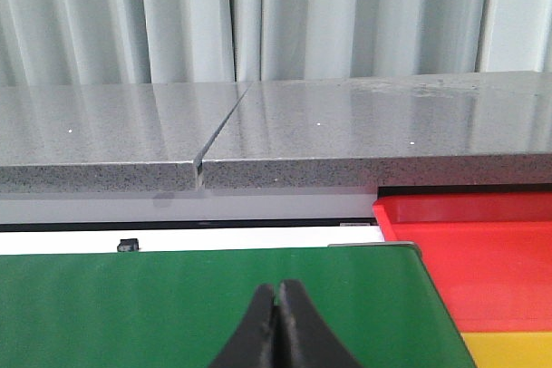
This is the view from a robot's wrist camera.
To line the gripper up with the yellow tray seen at (523,364), it needs to move 18.3 cm right.
In the tool frame, the yellow tray seen at (523,364)'s up/down displacement from the approach line is 16.6 cm down.
The fingertips would draw level with the yellow tray seen at (523,364) after a forward move of 17.5 cm.
